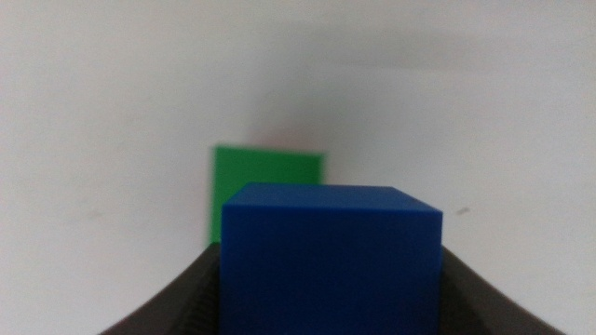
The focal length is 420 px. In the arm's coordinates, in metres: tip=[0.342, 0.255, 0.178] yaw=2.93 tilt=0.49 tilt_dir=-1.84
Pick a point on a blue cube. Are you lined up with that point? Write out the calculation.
Blue cube: at (330, 271)
Going straight down, the gripper lands at: (317, 283)
Error right in the image ≈ 0.001 m
Error up in the image ≈ 0.005 m
Image right, in the arm's axes = (cos(yaw), sin(yaw)) = (cos(2.93), sin(2.93)) = (-0.978, 0.210)
Image up, in the arm's axes = (-sin(yaw), cos(yaw)) = (-0.210, -0.978)
Move = error right · image right + error up · image up = 0.001 · (-0.978, 0.210) + 0.005 · (-0.210, -0.978) = (-0.002, -0.005) m
New position = tip + move = (0.342, 0.255) + (-0.002, -0.005) = (0.340, 0.250) m
Length of the move = √((-0.002)² + (-0.005)²) = 0.005 m
Lined up (within 0.02 m)? 0.005 < 0.02, so yes
